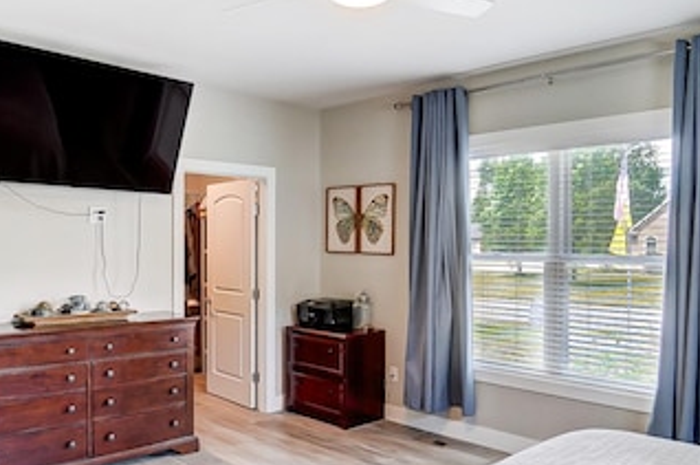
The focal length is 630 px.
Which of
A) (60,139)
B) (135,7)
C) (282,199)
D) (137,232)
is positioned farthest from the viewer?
(282,199)

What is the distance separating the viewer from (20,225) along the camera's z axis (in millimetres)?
3831

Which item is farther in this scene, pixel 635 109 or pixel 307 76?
pixel 307 76

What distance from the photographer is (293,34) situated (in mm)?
3516

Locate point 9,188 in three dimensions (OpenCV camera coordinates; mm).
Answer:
(-2096, -269, 3789)

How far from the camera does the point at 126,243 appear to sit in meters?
4.31

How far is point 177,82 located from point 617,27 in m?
2.65

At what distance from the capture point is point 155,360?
396 centimetres

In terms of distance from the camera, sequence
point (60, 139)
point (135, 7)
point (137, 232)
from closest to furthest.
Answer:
point (135, 7) → point (60, 139) → point (137, 232)

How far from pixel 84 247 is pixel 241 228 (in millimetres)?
1474

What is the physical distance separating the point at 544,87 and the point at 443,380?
81.1 inches

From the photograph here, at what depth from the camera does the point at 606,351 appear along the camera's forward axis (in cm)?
383

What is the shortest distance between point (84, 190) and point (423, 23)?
2.42 metres

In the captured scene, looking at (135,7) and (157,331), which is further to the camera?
(157,331)

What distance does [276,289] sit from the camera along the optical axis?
17.0ft

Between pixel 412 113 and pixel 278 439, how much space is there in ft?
8.37

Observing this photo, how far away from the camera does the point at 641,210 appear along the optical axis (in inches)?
146

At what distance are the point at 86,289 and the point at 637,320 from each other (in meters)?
3.46

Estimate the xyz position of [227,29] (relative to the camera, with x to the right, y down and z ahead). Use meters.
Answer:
(-0.68, -1.11, 3.45)

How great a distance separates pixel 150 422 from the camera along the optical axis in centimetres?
392

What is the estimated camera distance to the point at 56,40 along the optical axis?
12.0 feet

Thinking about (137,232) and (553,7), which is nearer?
(553,7)

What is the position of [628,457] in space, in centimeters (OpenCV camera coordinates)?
(93, 76, 213)
